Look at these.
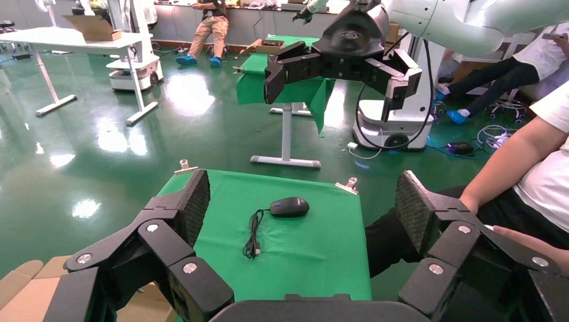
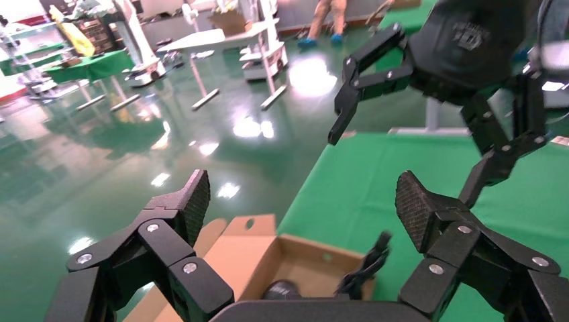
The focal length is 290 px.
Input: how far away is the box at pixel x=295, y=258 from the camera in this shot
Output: 1.8 feet.
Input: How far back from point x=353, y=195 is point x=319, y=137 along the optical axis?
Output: 6.0 feet.
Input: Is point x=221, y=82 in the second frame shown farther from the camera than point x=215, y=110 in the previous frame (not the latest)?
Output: Yes.
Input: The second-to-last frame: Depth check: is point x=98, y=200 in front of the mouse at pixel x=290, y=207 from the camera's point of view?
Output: No.
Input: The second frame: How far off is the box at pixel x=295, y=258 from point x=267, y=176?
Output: 5.4 feet.
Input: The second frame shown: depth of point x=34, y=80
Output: 17.9 feet.
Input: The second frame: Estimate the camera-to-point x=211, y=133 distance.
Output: 9.7 feet.
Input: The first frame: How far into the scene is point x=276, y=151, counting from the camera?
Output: 8.6 feet.
